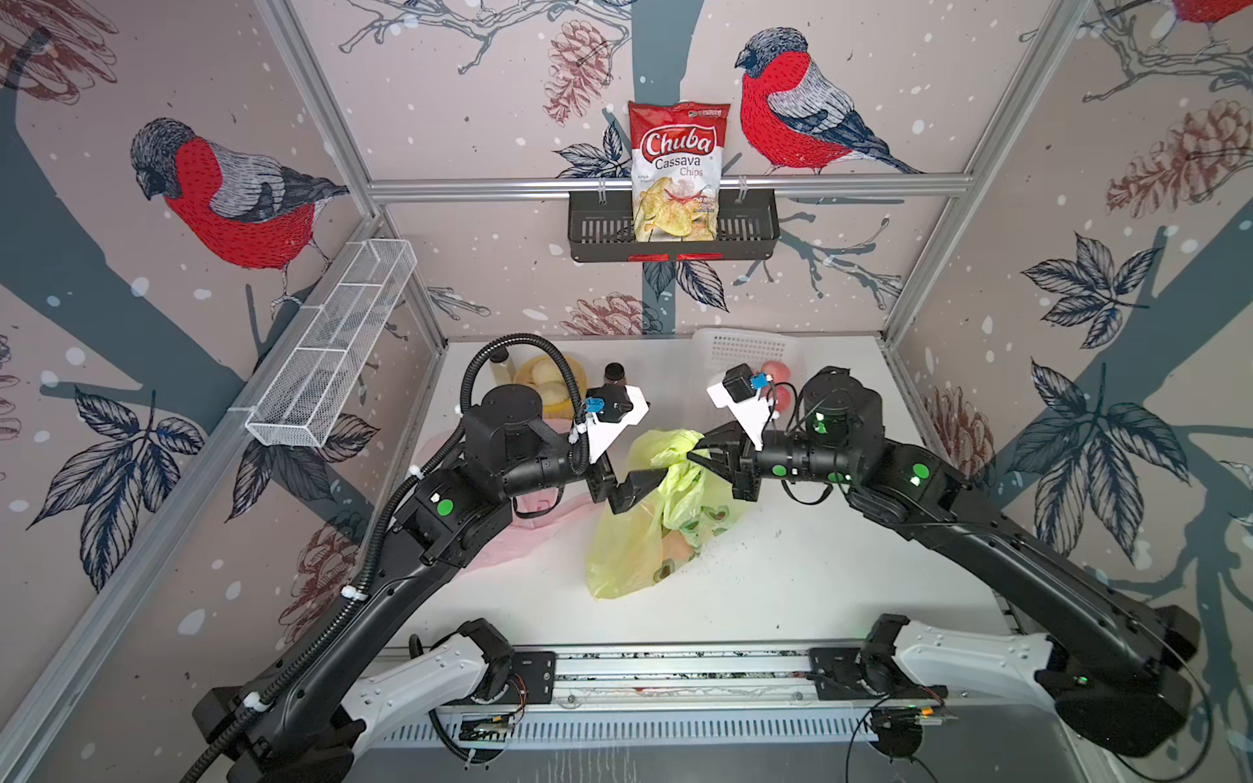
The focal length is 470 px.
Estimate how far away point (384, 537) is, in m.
0.431
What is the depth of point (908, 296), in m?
1.165
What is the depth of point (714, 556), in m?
0.872
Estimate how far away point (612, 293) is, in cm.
119.6
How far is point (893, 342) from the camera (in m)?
1.267
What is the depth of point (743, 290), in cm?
120.0
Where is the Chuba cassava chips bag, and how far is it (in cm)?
(676, 192), 87.1 cm
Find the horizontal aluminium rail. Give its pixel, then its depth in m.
(849, 183), 0.964 m
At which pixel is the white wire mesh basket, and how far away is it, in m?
(331, 340), 0.801 m
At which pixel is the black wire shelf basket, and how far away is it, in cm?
(602, 226), 95.8 cm
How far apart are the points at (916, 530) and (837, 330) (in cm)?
90.4
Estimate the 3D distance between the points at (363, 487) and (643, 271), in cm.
76.8
